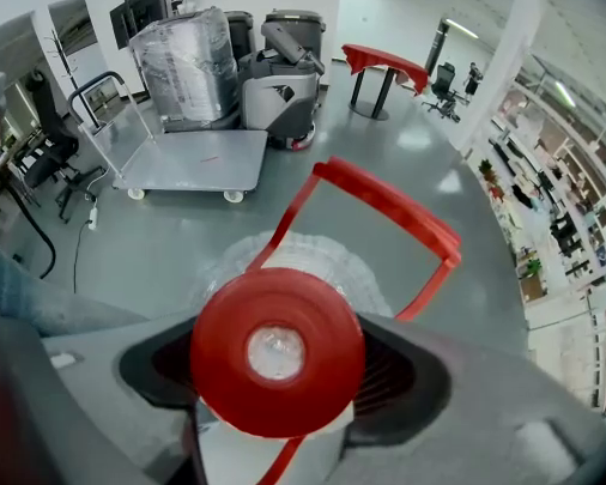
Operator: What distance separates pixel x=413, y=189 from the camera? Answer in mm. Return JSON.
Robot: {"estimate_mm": 1402}
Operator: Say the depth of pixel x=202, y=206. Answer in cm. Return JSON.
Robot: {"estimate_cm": 108.0}
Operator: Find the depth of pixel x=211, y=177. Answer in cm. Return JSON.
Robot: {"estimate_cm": 95.8}
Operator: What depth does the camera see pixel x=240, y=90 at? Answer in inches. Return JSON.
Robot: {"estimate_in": 39.0}
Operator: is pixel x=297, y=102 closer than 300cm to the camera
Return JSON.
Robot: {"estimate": true}
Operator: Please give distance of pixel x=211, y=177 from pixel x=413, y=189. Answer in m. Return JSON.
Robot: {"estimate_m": 1.559}
